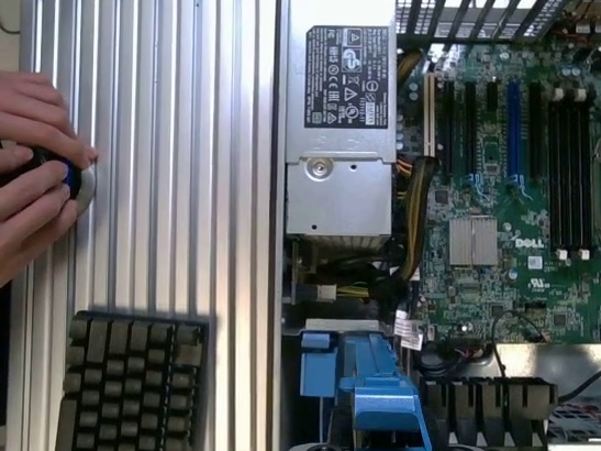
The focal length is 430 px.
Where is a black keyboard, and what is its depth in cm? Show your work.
Pixel: (125, 439)
Opposite edges: (61, 413), (195, 427)
Apparent size = √((195 - 61)² + (427 - 413)²) = 135 px
Actual size ≈ 12.3 cm
Depth = focal length · actual size / apparent size = 430 · 12.3 / 135 = 39.2 cm
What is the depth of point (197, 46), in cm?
44.1
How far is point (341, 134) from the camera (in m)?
0.26
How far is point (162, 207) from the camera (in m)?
0.43
